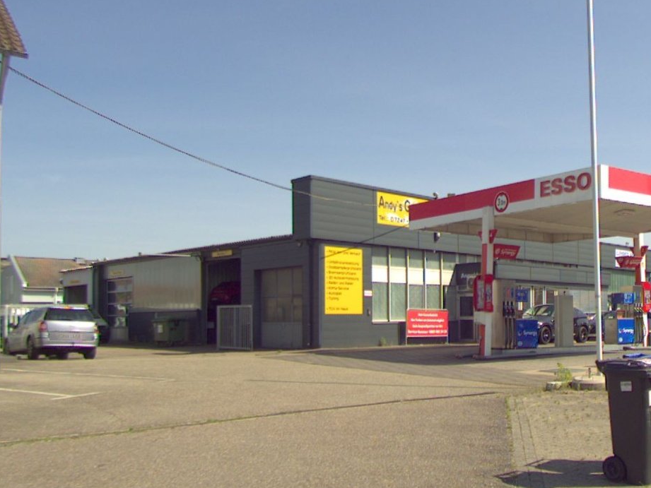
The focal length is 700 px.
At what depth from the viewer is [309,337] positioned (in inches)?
1019

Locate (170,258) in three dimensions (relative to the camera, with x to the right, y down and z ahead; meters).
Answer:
(-7.33, 0.71, 35.05)

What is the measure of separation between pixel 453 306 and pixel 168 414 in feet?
75.0

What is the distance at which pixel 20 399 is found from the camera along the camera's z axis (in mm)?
11152

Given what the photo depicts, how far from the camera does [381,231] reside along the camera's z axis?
27.9m

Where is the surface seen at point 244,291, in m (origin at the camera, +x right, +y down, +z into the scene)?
(-3.29, 1.90, 29.74)

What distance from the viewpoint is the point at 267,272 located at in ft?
95.2

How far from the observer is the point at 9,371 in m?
15.5

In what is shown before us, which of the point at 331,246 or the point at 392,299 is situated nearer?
the point at 331,246

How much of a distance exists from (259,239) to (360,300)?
483 cm

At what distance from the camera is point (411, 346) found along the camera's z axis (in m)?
25.6

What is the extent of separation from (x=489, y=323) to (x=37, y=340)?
40.6 feet

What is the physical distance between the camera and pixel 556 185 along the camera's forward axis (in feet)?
59.3

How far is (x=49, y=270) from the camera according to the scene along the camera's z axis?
81462mm

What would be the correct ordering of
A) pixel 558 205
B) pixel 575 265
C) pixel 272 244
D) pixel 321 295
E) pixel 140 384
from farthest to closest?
1. pixel 575 265
2. pixel 272 244
3. pixel 321 295
4. pixel 558 205
5. pixel 140 384

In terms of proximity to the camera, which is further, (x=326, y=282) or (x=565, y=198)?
(x=326, y=282)

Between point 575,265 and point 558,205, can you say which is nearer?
point 558,205

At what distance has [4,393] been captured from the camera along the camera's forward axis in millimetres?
11780

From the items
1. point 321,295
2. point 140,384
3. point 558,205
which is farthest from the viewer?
point 321,295

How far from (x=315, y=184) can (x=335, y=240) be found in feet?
7.07

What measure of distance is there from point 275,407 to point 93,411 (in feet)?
7.82

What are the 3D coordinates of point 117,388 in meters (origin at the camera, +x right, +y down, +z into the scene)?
(-3.48, 2.36, 12.30)

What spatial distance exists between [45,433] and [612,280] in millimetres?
32928
